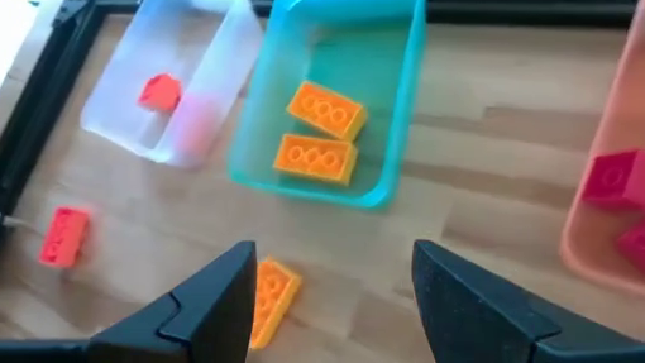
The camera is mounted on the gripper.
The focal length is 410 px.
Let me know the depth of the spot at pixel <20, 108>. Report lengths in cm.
about 54.1 cm
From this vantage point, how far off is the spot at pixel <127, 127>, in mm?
about 459 mm
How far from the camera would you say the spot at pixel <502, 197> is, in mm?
about 305 mm
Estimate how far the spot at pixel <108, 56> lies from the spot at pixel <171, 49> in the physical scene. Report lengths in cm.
about 11.6 cm
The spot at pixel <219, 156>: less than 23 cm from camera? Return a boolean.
false
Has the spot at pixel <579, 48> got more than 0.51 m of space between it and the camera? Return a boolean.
false
